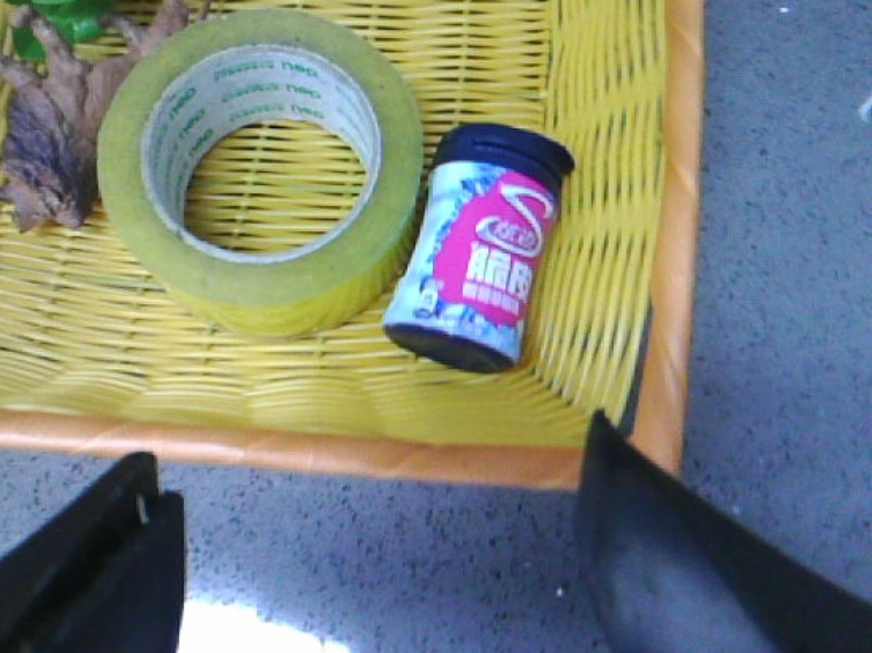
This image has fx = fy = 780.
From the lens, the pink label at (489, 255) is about two hundred fifty-eight millimetres away.
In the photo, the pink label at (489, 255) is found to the right of the gripper.
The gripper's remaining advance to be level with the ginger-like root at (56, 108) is one hundred ninety-five millimetres.
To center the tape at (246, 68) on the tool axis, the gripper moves forty-six millimetres left and forty-six millimetres up.
